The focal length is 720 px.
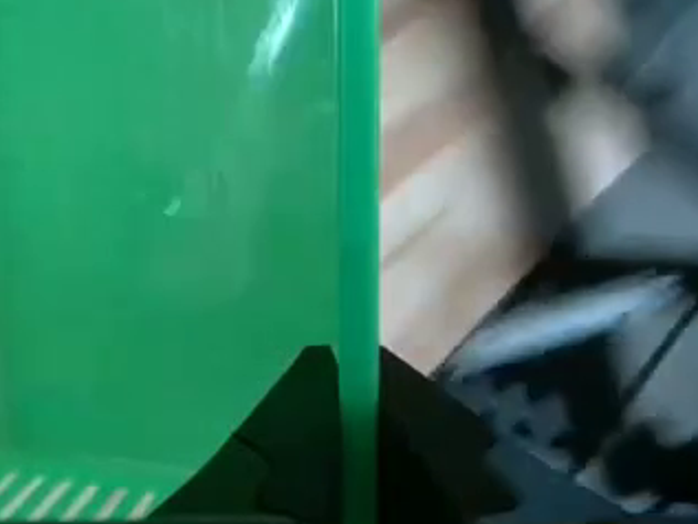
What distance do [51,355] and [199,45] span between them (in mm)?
102

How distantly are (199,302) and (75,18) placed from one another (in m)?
0.088

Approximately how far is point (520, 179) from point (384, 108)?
17.3 centimetres

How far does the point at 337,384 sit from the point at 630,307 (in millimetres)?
580

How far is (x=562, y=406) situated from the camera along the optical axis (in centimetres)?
67.8

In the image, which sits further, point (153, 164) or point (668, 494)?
point (668, 494)

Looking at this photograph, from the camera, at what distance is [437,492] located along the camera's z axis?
0.066 meters

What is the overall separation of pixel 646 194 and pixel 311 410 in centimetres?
63.4

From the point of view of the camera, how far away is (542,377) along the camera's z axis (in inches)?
25.76

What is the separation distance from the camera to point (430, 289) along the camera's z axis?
1.771ft

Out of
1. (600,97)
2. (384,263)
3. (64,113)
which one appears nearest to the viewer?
(64,113)

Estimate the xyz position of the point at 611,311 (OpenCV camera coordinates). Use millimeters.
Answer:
(215, 41, 616)

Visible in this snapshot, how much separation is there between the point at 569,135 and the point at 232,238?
50.9cm

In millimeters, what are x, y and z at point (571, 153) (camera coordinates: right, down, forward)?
(194, -96, 651)

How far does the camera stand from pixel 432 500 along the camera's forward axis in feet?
0.223

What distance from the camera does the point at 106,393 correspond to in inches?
8.21

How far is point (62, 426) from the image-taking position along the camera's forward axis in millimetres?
212

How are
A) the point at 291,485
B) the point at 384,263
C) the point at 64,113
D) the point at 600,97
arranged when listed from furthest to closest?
the point at 600,97 > the point at 384,263 > the point at 64,113 > the point at 291,485

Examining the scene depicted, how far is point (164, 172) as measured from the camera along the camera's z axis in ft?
0.649

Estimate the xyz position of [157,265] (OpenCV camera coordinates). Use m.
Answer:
(-0.056, 0.001, 0.202)

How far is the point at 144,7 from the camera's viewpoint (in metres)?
0.191

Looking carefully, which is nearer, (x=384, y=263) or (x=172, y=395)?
(x=172, y=395)
